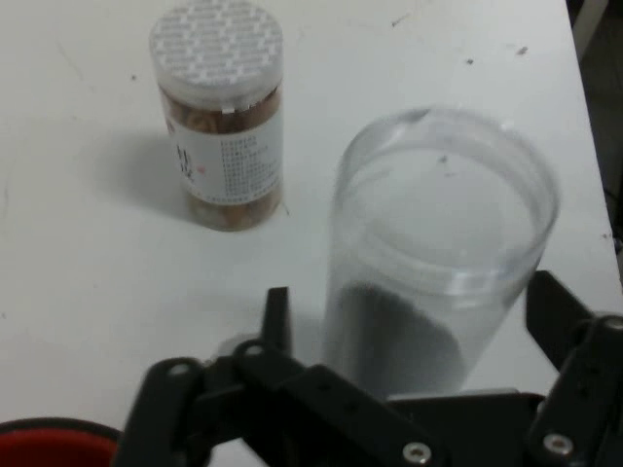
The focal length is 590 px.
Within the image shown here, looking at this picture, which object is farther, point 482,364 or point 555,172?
point 555,172

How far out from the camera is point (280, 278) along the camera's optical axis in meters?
0.35

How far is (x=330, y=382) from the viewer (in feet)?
0.37

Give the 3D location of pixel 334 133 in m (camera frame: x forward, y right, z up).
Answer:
(0.412, 0.015, 0.070)

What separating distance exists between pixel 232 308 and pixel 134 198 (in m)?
0.10

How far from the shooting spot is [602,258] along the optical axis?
0.36 metres

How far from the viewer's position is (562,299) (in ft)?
0.54

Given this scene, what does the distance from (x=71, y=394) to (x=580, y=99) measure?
39.5 cm

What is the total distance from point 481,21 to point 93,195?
13.19 inches

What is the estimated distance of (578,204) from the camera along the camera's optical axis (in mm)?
385

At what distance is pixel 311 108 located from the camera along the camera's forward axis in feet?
1.39

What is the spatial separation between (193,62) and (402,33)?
253mm

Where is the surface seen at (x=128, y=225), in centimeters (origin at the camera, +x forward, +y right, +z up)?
(36.2, -11.2, 0.5)

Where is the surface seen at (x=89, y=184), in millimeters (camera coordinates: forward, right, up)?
(378, -142, 31)

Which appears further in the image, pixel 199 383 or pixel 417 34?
pixel 417 34

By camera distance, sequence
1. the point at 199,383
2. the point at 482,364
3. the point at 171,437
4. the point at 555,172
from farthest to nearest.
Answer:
the point at 555,172
the point at 482,364
the point at 199,383
the point at 171,437

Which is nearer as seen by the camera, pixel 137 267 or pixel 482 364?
pixel 482 364

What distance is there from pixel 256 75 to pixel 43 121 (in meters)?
0.21

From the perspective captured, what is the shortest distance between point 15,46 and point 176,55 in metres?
0.24

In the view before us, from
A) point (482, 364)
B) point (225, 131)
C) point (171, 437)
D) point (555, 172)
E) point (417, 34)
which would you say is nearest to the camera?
point (171, 437)

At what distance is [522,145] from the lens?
1.329 feet

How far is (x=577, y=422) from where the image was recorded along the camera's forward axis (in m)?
0.10

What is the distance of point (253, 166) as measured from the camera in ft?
1.04
